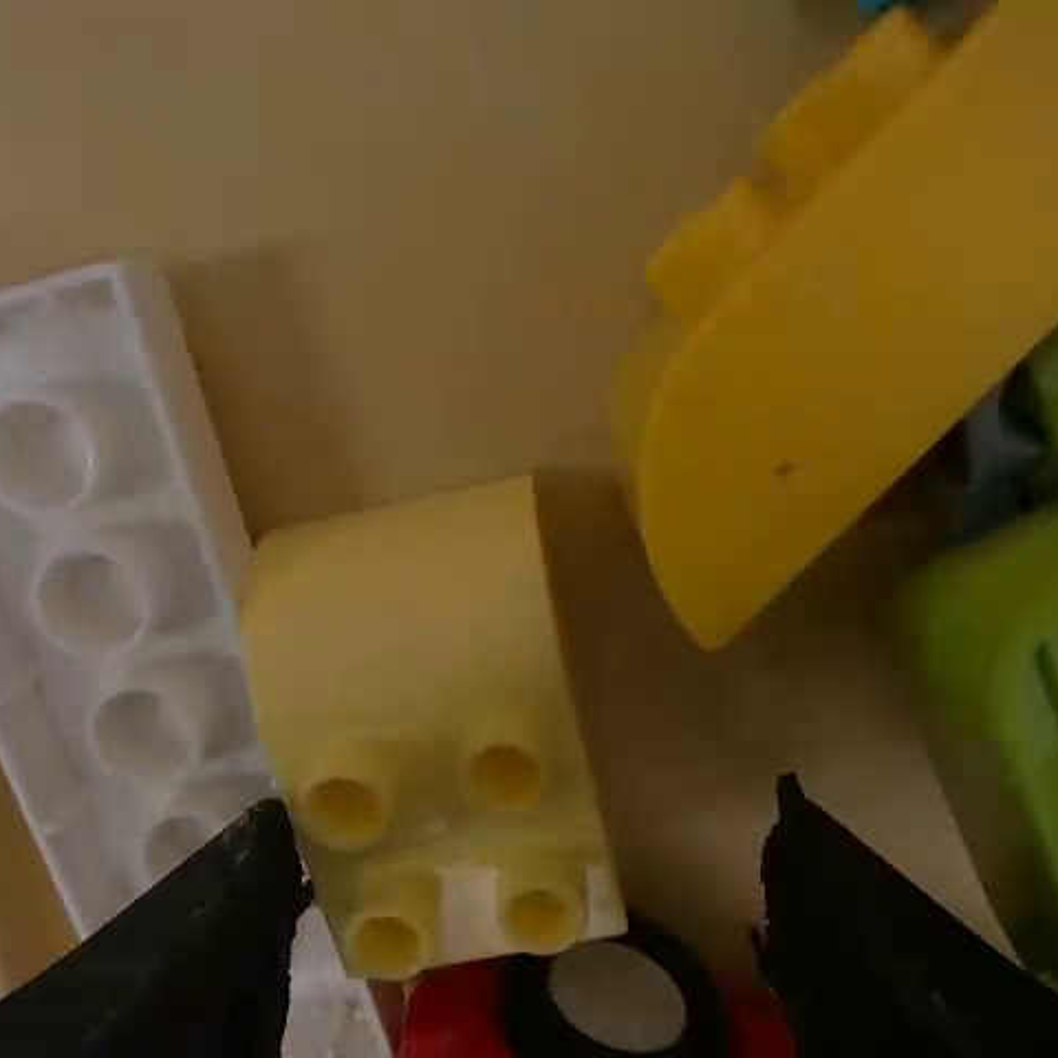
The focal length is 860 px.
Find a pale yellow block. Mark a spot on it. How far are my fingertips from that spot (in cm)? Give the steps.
Where the fingertips would meet: at (528, 849), depth: about 9.5 cm
Pale yellow block: at (404, 660), depth: about 8.1 cm
Ahead = object depth - fingertip depth = 8.1 - 9.5 = -1.4 cm
Right of the fingertips: about -1.2 cm
Down from the fingertips: about -2.3 cm
Straight-line distance = sqrt(ahead^2 + right^2 + down^2) = sqrt((-1.4)^2 + (-1.2)^2 + (-2.3)^2) = 2.9 cm
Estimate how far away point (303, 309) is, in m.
0.095
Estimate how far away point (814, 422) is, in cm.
6.7
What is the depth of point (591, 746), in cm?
10.7
